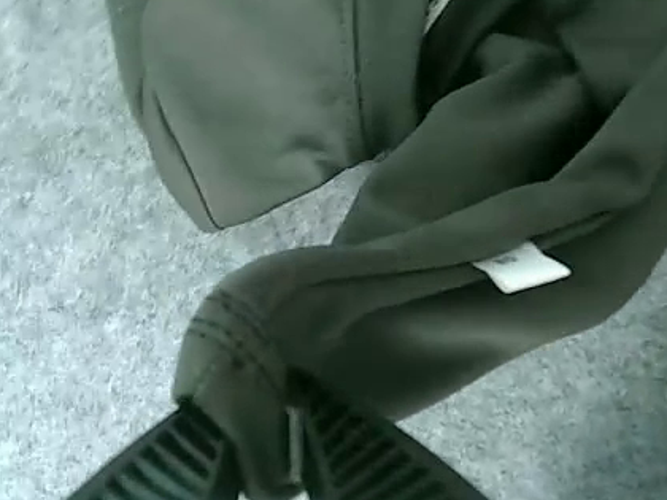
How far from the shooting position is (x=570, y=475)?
0.229m

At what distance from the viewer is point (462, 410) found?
0.233 metres

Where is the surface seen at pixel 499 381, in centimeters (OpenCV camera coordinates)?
(5.3, 4.2, 22.9)

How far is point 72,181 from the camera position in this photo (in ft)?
0.811

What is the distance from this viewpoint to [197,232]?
0.241 meters

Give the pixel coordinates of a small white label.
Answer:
(523, 267)

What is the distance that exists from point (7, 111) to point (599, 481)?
23.2cm

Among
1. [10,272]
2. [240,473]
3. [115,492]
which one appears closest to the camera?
[115,492]

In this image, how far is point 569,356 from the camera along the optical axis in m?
0.225

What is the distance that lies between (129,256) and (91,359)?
0.041 meters

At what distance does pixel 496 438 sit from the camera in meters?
0.232

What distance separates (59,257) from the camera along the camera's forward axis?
9.91 inches

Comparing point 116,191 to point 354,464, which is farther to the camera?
point 116,191

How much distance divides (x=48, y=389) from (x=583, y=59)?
208 mm

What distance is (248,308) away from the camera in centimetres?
11.9

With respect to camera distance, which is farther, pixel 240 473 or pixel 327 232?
pixel 327 232

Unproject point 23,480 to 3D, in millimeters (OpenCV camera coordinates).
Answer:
(-116, 86, 266)

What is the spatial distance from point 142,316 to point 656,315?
16.7cm
